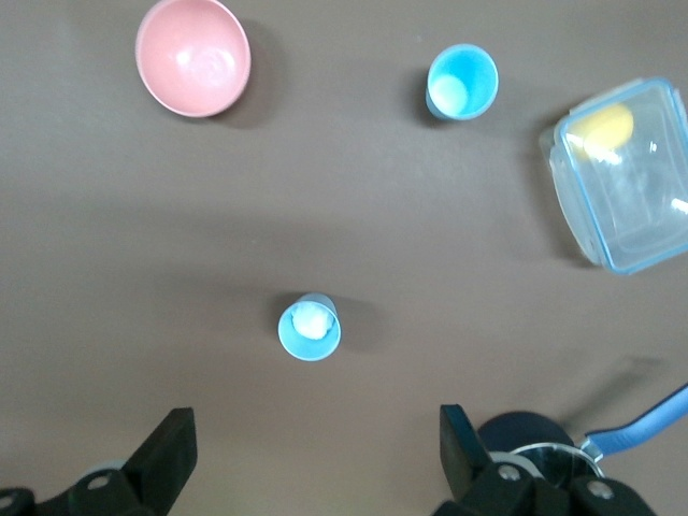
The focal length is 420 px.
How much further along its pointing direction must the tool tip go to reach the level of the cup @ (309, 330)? About 15.5 in
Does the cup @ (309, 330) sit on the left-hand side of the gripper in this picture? Yes
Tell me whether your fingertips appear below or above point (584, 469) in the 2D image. Above
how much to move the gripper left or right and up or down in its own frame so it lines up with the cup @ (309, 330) Left by 1.4 in / down by 3.2 in
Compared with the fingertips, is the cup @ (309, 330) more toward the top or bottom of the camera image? Top
